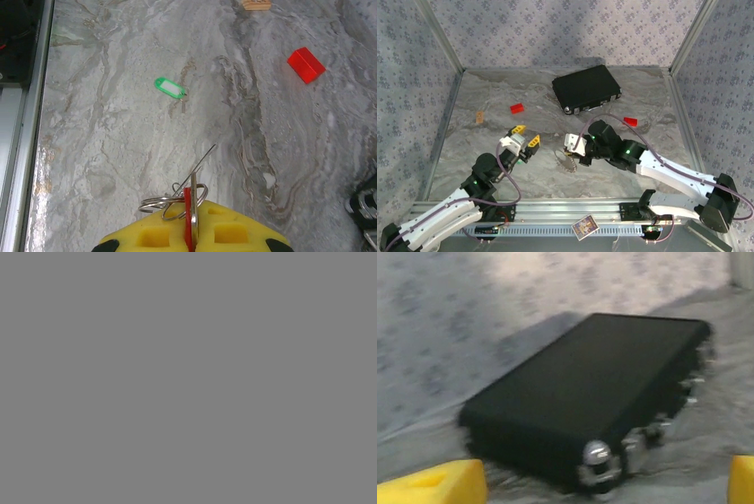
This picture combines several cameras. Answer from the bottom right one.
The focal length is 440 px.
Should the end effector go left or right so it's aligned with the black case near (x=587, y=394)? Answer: Left.
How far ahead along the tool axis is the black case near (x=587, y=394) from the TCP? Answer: 325 mm.
